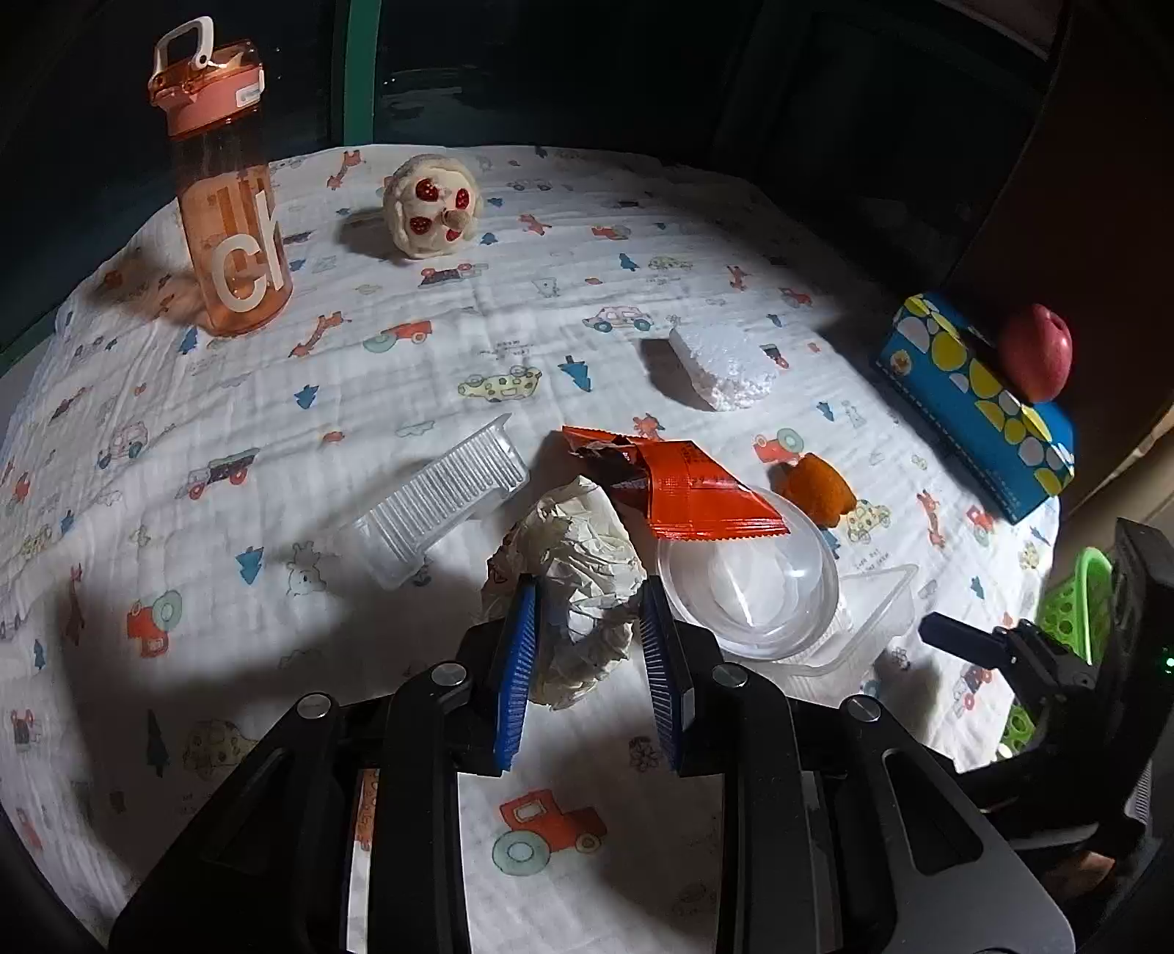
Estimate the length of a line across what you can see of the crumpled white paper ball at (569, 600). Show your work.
True span ≈ 5.0 cm
Endpoints: (523, 519), (611, 671)
Apparent span = √((611 - 523)² + (671 - 519)²) = 176 px
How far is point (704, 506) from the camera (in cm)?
16.3
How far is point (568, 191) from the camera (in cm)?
46.2
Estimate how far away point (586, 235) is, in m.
0.394
